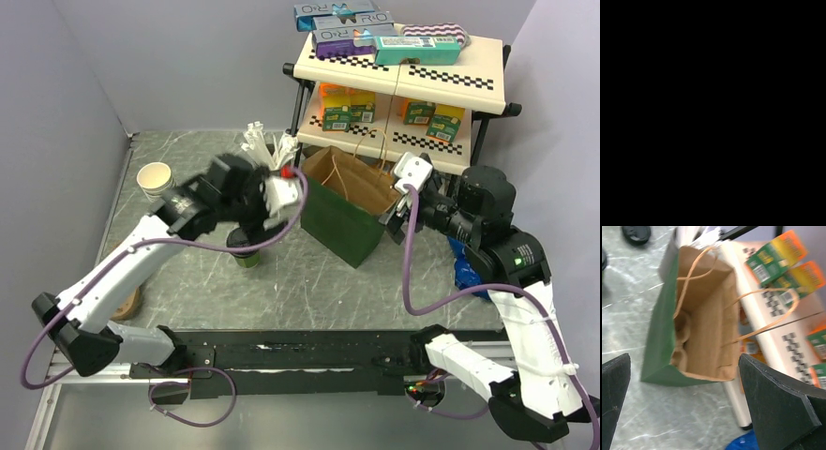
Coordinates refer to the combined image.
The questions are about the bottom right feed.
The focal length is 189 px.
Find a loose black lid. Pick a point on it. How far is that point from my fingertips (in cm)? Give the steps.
Where the fingertips would meet: pixel (684, 357), depth ~ 14.9 cm
Loose black lid: pixel (636, 231), depth ~ 59.1 cm
Ahead = object depth - fingertip depth = 59.1 - 14.9 = 44.2 cm
Right of the fingertips ~ -16.9 cm
Down from the fingertips ~ -34.4 cm
Total distance = sqrt(ahead**2 + right**2 + down**2) = sqrt(44.2**2 + (-16.9)**2 + (-34.4)**2) = 58.5 cm
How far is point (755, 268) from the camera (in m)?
0.426
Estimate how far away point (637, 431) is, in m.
0.452
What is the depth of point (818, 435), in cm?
6.0
